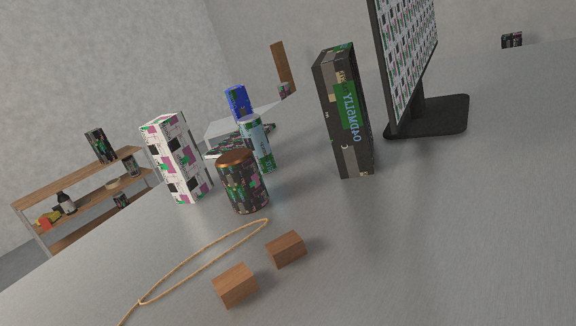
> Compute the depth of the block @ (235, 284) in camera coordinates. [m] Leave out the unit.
0.459
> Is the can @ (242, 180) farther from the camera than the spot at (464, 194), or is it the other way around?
can @ (242, 180)
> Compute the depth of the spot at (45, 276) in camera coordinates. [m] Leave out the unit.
0.683
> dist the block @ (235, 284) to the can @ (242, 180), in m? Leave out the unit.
0.216
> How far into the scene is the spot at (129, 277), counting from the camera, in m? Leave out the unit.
0.594
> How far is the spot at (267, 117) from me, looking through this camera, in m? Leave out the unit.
1.225
